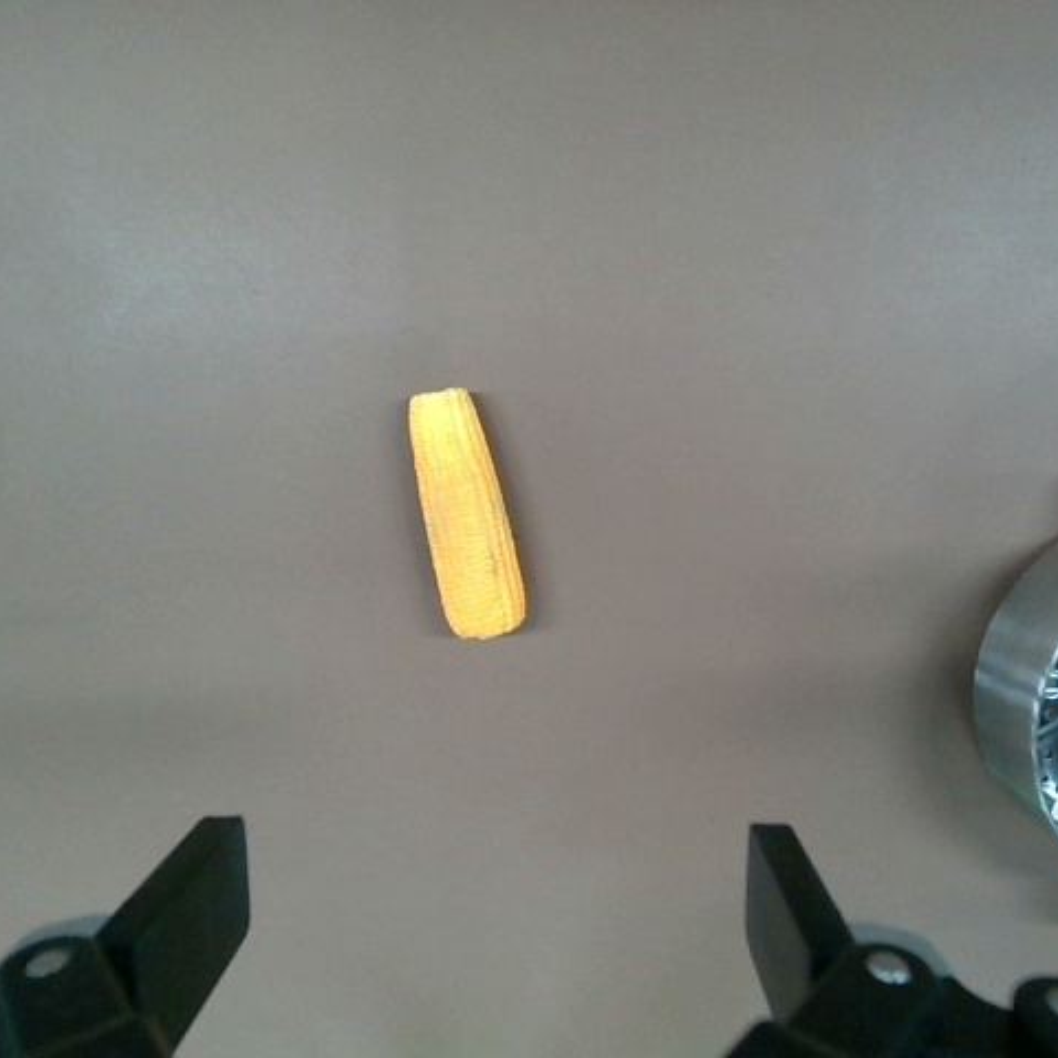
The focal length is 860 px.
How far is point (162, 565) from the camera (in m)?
0.55
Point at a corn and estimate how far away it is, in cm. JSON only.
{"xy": [459, 490], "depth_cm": 50.1}
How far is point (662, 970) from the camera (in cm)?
60.1
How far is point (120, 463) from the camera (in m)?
0.54
